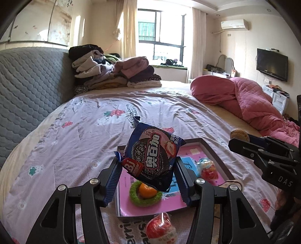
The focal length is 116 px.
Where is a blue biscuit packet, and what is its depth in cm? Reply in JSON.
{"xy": [153, 156], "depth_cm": 10.6}
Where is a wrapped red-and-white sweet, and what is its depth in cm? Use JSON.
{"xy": [207, 167], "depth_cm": 25.5}
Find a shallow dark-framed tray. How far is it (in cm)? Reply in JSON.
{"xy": [216, 156], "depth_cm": 31.8}
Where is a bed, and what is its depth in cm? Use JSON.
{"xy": [75, 140], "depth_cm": 38.9}
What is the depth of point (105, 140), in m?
0.41
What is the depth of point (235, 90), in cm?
69.6
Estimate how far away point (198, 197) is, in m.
0.07
